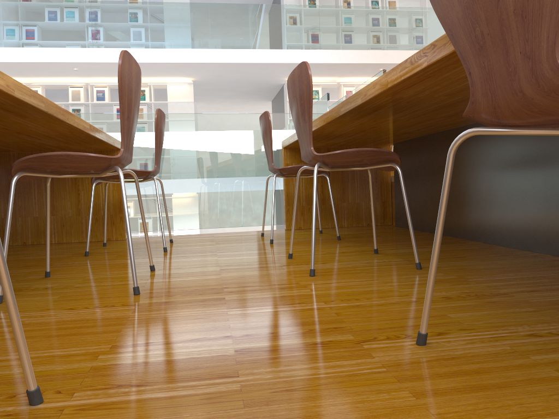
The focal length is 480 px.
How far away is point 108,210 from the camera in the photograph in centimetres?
296

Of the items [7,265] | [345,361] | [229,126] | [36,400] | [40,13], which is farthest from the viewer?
[40,13]

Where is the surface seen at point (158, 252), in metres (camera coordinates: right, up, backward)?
(-0.58, -0.21, -2.29)

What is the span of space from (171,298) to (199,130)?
2.06 meters

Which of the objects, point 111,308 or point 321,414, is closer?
point 321,414

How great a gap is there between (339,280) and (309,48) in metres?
7.23

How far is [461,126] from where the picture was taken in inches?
93.5

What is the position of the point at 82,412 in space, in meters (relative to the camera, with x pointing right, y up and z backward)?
(-0.26, -0.26, -0.63)

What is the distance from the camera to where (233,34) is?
25.8 feet

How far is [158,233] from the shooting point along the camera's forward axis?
29.2 feet

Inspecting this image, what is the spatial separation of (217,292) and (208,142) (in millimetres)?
2003

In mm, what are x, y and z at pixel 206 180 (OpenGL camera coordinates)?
(-488, 194, -3217)

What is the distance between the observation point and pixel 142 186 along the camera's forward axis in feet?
10.2

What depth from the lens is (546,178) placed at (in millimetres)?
1798

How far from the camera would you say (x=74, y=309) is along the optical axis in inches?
47.6

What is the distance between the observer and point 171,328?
3.29 feet

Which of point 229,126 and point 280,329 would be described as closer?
point 280,329

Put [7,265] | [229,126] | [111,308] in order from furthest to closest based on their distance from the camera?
[229,126]
[7,265]
[111,308]

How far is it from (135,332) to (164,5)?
7.72m

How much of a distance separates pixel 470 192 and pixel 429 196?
1.40ft

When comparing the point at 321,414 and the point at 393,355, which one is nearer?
the point at 321,414

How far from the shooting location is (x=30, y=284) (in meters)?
1.57

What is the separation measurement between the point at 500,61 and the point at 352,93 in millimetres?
3675
